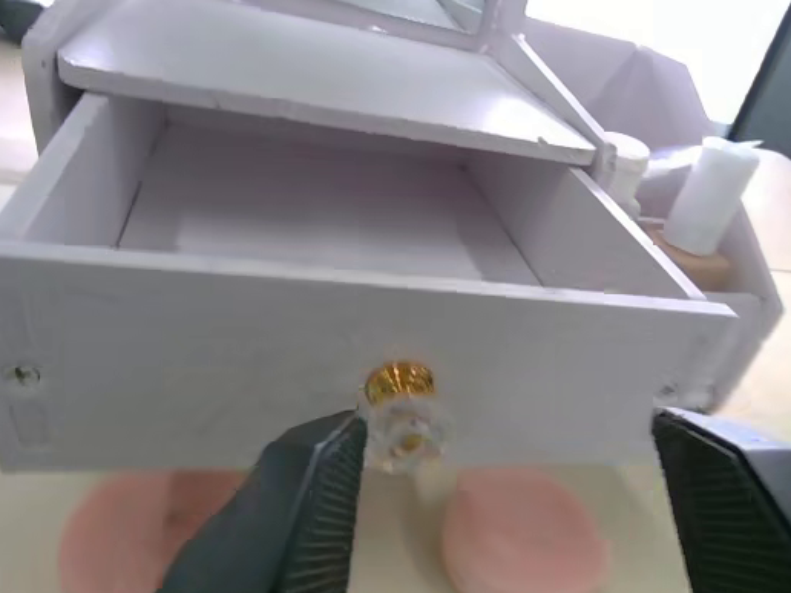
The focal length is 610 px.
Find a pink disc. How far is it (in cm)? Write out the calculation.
Position in the image: (526, 555)
Edge pixels: (443, 548), (607, 548)
Span in the image = 607 − 443 = 164 px
True span ≈ 5.8 cm
Distance = focal length × true span ÷ span in the image = 610 × 5.8 ÷ 164 = 21.6 cm
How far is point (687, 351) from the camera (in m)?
0.142
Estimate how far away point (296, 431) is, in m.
0.083
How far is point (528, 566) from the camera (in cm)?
19.9
